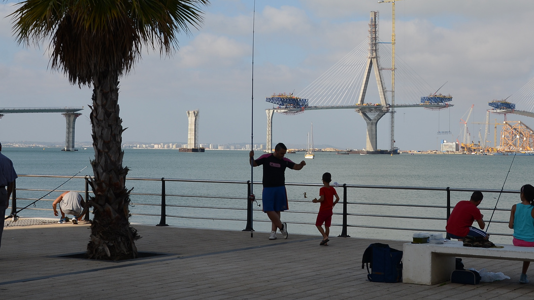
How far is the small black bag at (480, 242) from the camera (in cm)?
795.3
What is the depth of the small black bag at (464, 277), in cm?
825.0
